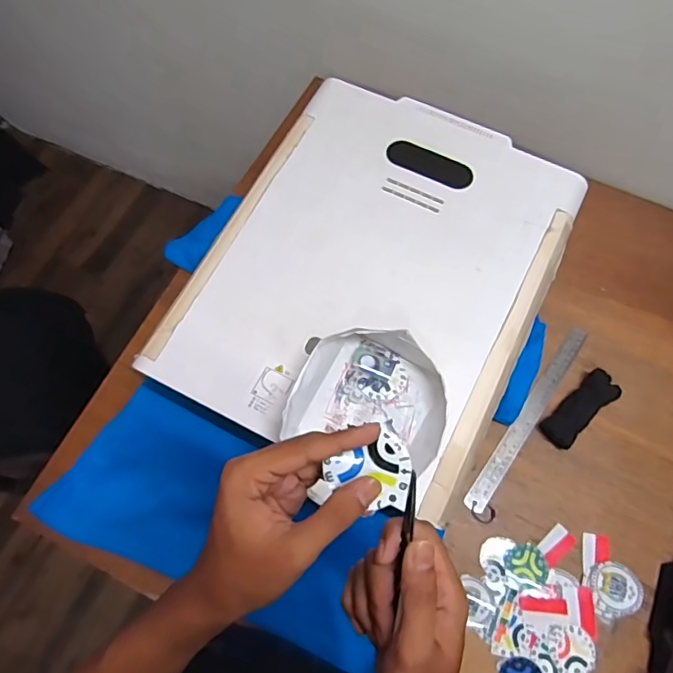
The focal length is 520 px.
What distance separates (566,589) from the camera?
67.8 cm

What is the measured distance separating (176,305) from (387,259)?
10.67 inches

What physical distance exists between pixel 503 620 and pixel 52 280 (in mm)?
1631

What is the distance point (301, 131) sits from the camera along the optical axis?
0.73 metres

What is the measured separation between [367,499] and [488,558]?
1.503ft

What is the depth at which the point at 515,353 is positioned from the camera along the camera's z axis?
628mm

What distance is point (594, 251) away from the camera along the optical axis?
2.783 ft

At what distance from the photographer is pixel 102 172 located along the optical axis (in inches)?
74.36

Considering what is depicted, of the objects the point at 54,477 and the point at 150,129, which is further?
the point at 150,129

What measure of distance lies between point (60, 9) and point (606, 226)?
176.2cm

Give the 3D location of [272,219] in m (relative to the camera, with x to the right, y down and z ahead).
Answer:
(-0.085, -0.154, 0.690)

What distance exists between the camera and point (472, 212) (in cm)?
68.7

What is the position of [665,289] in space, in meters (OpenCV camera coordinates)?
(0.546, -0.077, 0.868)

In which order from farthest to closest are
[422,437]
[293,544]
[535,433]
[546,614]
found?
[535,433] → [546,614] → [422,437] → [293,544]

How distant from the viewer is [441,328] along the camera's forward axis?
63.7 cm

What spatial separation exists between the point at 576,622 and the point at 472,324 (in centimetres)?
40.4

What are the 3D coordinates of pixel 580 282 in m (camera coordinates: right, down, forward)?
(0.392, -0.088, 0.840)

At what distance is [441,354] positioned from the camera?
62.6cm

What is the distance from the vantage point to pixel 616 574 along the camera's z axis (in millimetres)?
675

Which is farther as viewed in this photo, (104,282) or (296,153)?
(104,282)

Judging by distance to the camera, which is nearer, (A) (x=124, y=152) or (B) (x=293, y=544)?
(B) (x=293, y=544)

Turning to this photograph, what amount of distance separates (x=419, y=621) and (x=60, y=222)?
1.90 metres

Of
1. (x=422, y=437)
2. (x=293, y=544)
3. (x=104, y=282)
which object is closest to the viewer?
(x=293, y=544)
